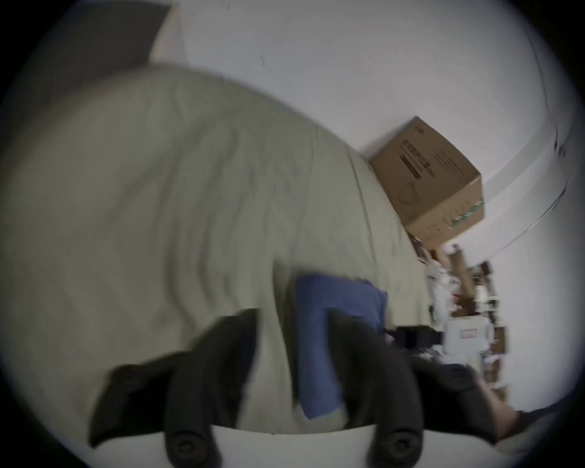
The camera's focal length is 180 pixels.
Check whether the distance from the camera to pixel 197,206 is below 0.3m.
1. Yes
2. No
1. Yes
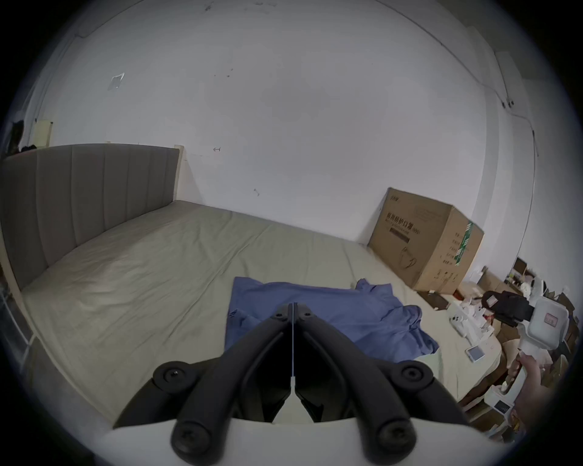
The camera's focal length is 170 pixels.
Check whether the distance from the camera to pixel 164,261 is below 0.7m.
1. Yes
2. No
1. Yes
